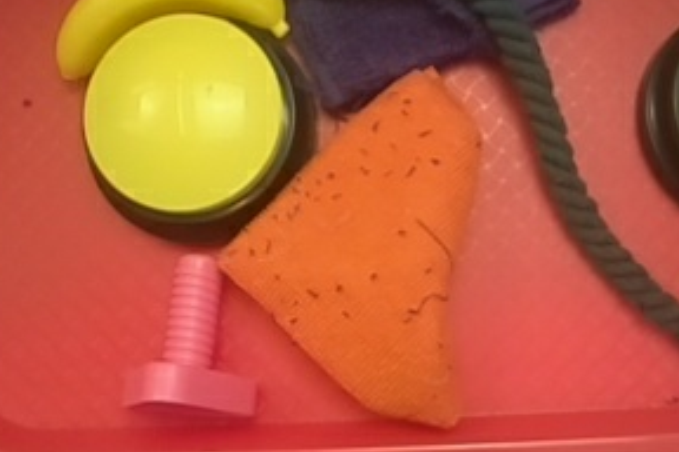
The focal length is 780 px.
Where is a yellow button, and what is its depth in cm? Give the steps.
Location: (185, 104)
Edges: (113, 186), (257, 43)
Apparent size = √((257 − 113)² + (186 − 43)²) = 203 px
Physical size ≈ 7.1 cm
Distance from the camera = focal length × physical size / apparent size = 780 × 7.1 / 203 = 27.3 cm
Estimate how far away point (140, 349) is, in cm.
29.7
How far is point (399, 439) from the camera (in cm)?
28.6
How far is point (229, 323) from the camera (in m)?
0.295
